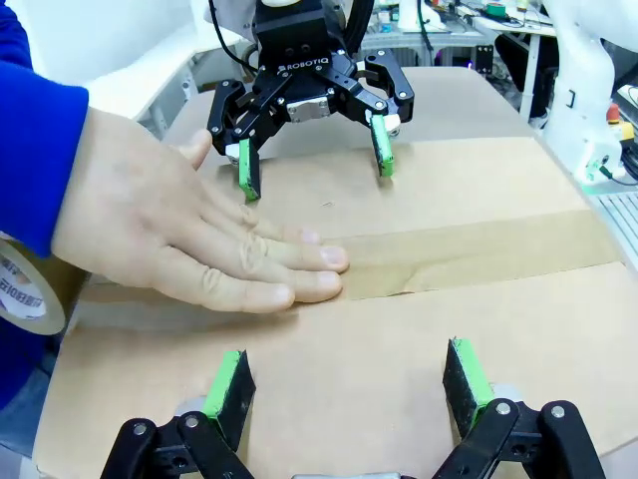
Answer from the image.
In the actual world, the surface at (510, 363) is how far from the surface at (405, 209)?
That's roughly 0.119 metres.
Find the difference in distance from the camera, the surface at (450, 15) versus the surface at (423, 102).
The surface at (450, 15) is farther by 0.941 metres.
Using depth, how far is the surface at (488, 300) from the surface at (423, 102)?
About 0.469 metres.
